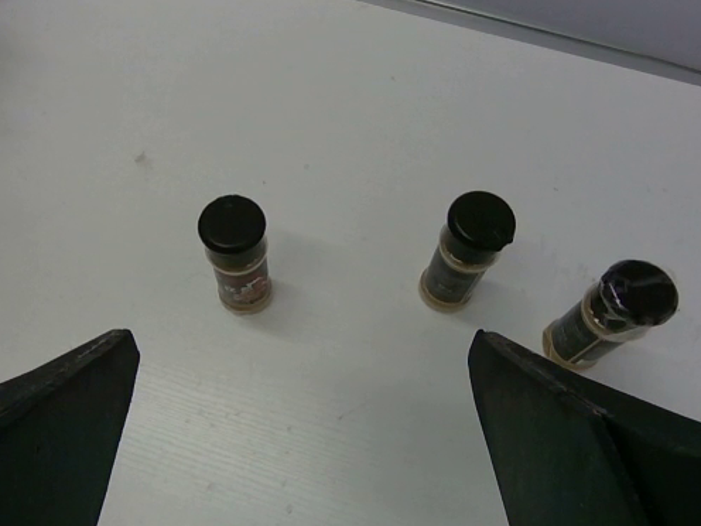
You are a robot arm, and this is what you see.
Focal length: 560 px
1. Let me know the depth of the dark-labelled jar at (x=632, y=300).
Approx. 0.307 m
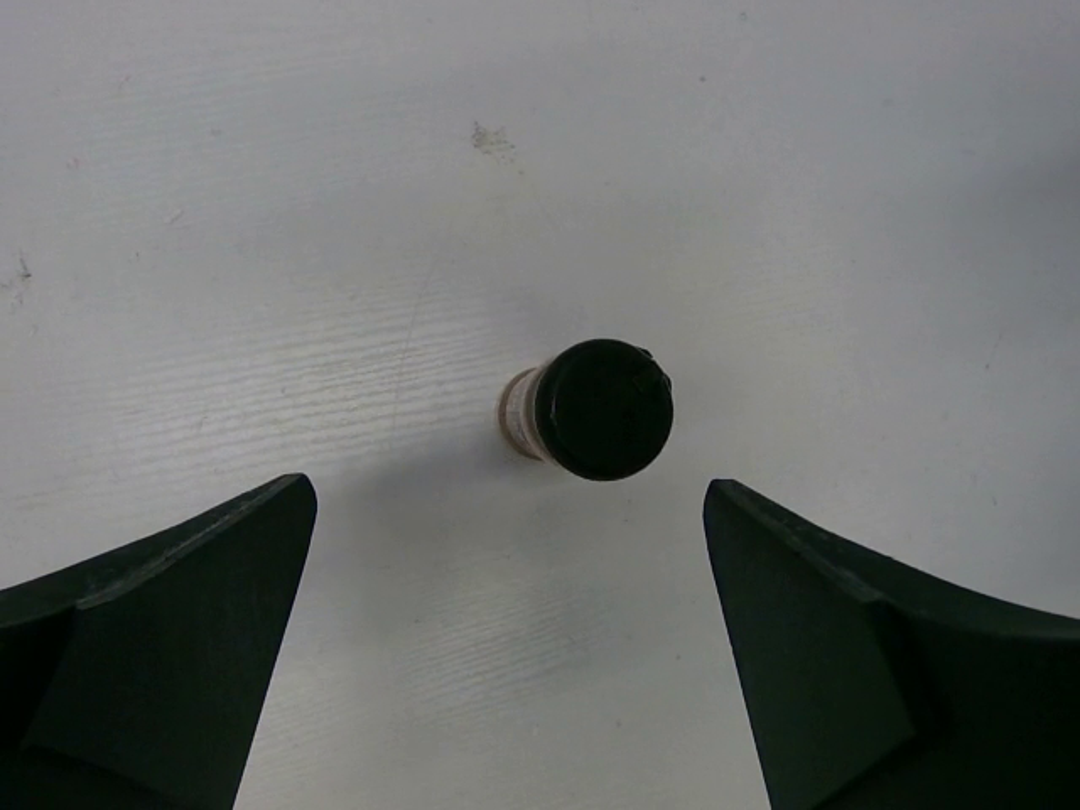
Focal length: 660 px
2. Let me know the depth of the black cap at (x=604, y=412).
Approx. 0.184 m
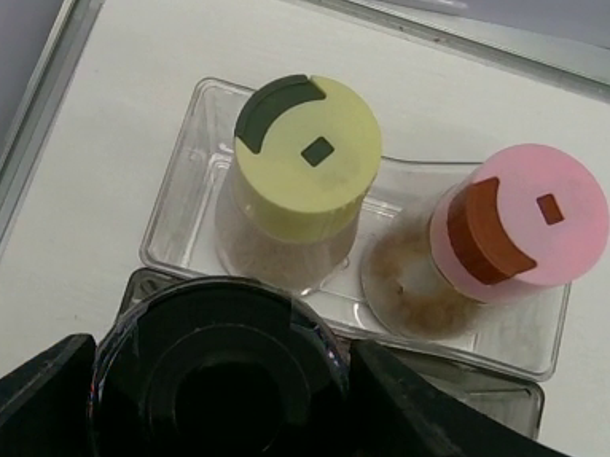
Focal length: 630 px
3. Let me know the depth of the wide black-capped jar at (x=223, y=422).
Approx. 0.124 m
